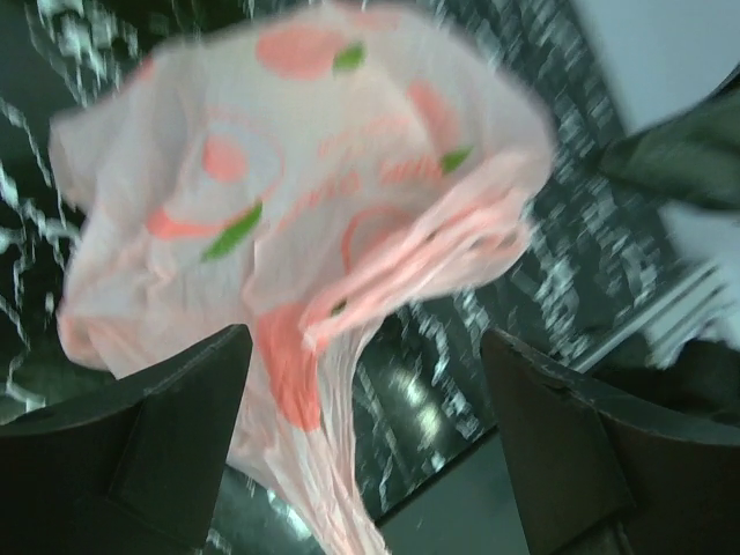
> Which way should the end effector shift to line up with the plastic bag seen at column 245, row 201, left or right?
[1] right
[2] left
[2]
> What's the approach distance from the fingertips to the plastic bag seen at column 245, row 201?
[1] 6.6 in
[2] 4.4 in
[2]
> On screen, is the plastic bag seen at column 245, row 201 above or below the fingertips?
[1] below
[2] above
[2]
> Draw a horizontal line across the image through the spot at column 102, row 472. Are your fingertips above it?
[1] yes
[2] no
[1]
